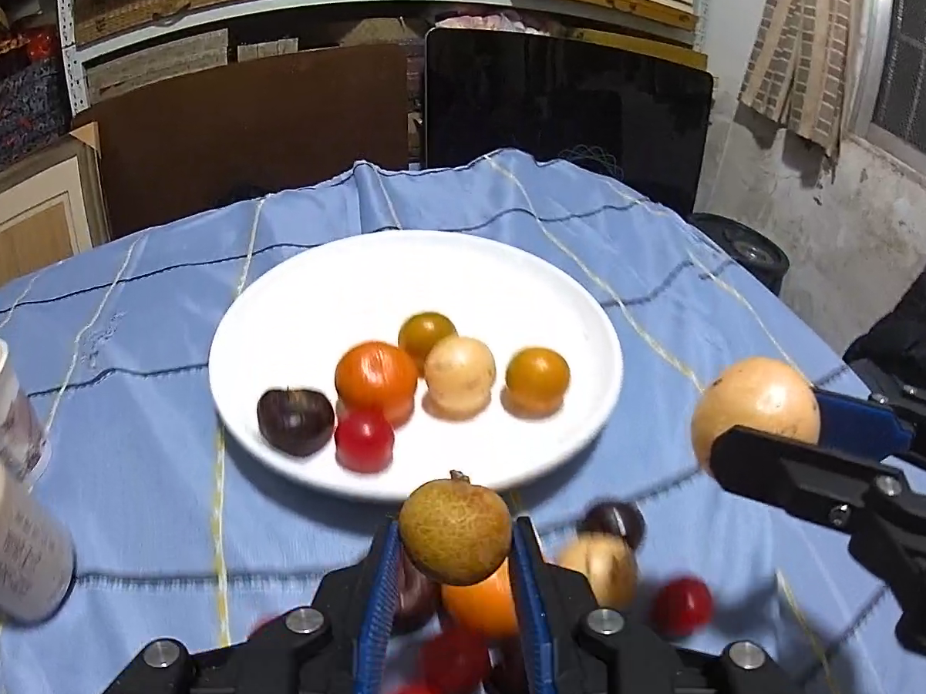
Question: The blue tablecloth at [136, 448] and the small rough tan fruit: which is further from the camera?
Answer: blue tablecloth

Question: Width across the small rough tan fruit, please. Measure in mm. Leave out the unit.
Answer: 27

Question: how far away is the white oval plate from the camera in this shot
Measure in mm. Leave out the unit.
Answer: 348

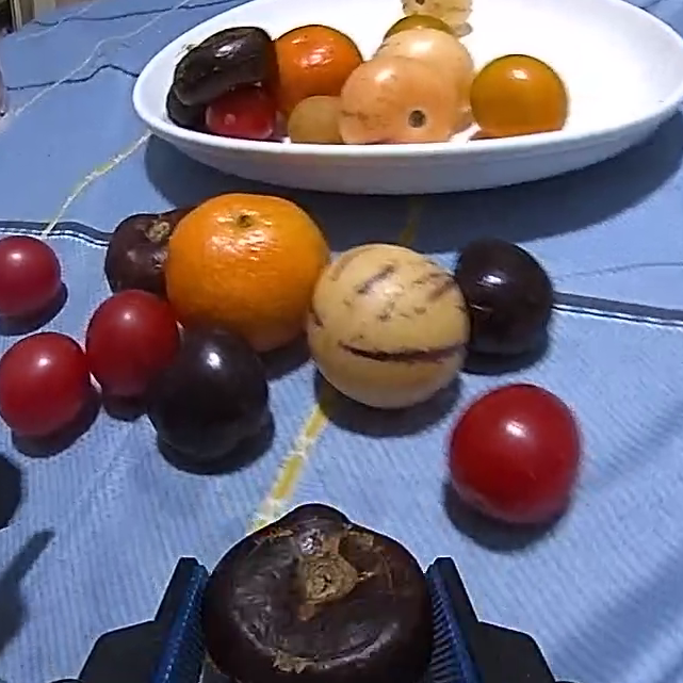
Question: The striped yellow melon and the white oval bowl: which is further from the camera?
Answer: white oval bowl

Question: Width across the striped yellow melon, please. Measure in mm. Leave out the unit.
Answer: 38

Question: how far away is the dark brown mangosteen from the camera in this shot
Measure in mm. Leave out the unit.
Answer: 105

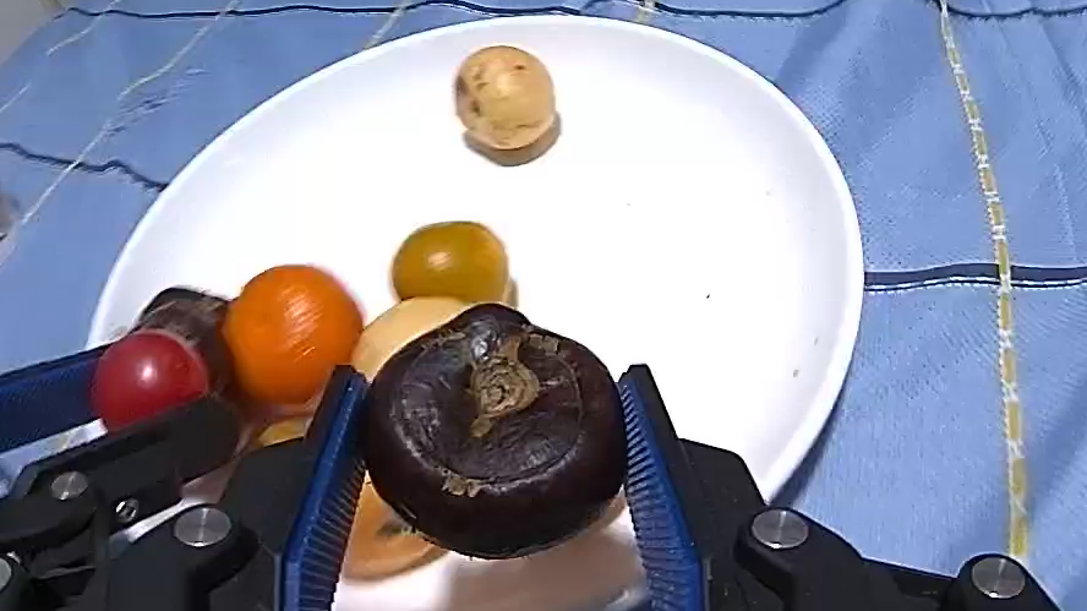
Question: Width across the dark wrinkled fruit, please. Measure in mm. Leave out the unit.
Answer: 39

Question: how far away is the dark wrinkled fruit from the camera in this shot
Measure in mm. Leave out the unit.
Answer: 105

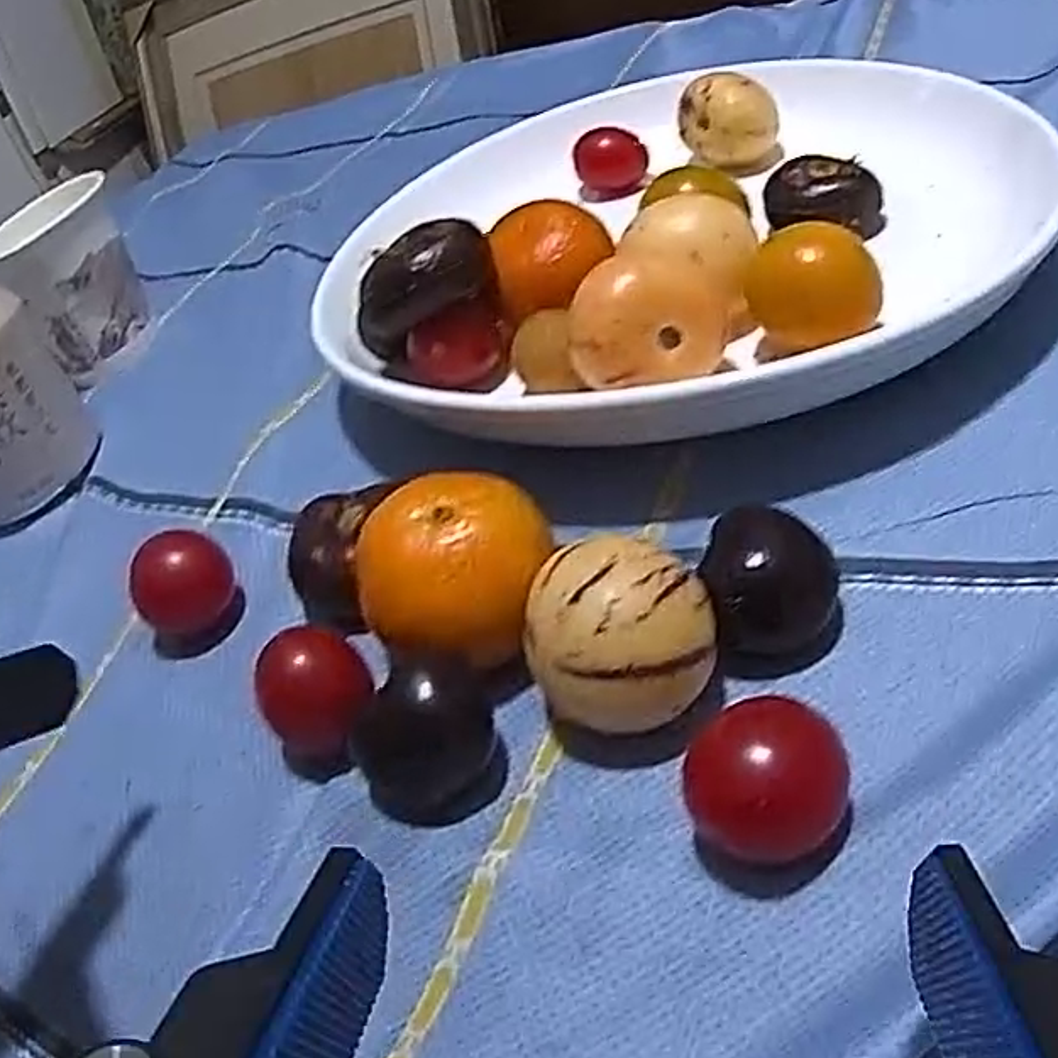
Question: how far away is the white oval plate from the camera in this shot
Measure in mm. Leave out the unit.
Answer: 323

